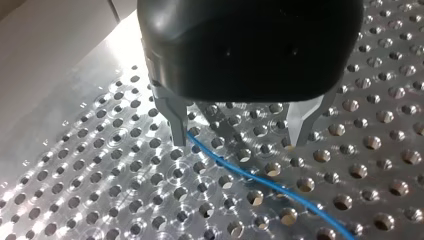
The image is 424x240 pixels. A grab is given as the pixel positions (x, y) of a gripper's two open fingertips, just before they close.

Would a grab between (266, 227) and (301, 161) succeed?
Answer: Yes

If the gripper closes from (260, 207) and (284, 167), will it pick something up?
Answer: Yes

